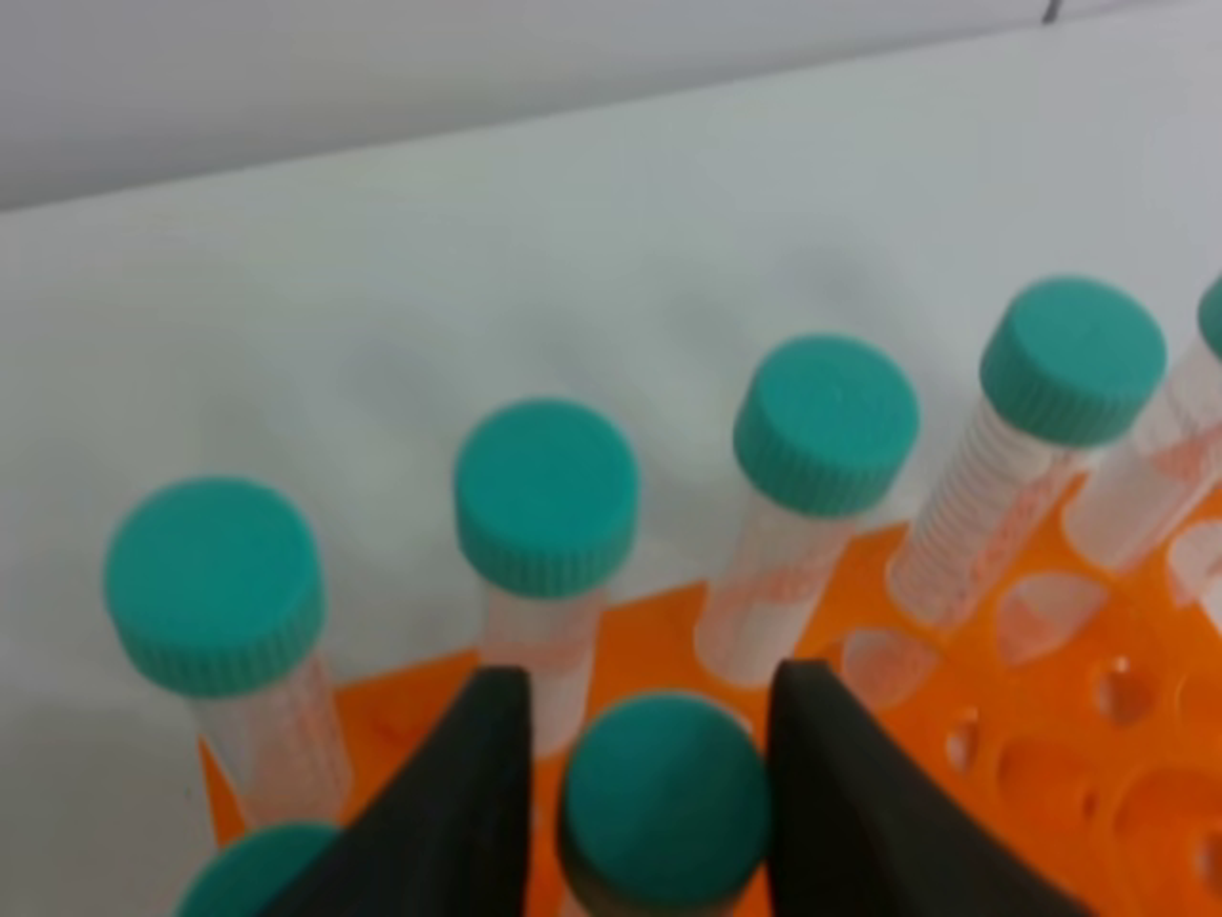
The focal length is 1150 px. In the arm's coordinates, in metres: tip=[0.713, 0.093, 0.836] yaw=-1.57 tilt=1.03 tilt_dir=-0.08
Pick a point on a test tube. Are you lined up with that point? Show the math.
Test tube: pixel (665, 799)
Spot straight below the gripper: (653, 748)
Gap right in the image ≈ -0.002 m
Gap up in the image ≈ -0.011 m
Image right, in the arm's axes = (cos(yaw), sin(yaw)) = (cos(-1.57), sin(-1.57)) = (0.001, -1.000)
Image up, in the arm's axes = (-sin(yaw), cos(yaw)) = (1.000, 0.001)
Move = gap right × image right + gap up × image up = -0.002 × (0.001, -1.000) + (-0.011) × (1.000, 0.001) = (-0.011, 0.002) m
Goal = tip + move = (0.713, 0.093) + (-0.011, 0.002) = (0.702, 0.095) m
Distance to move = √((-0.011)² + 0.002²) = 0.011 m
Lined up (within 0.02 m)? 0.011 < 0.02, so yes
